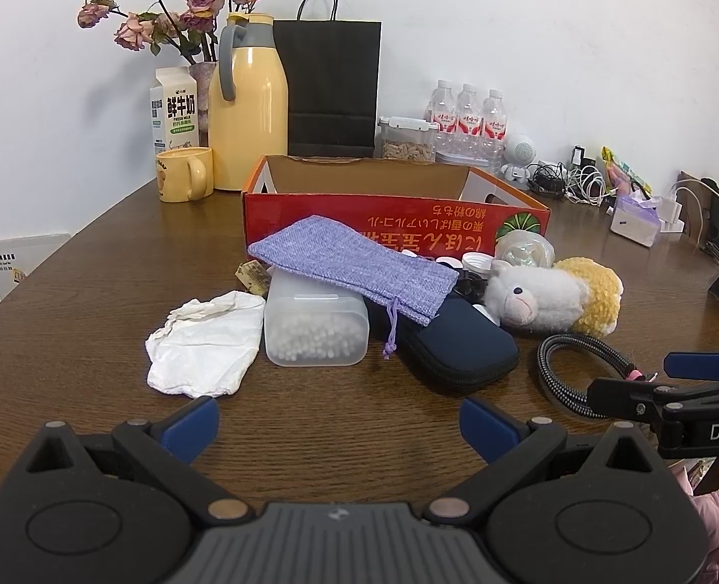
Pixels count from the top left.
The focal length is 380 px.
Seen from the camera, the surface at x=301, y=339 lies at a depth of 23 cm.
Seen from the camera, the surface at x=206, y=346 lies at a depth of 24 cm.
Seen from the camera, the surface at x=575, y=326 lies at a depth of 27 cm.
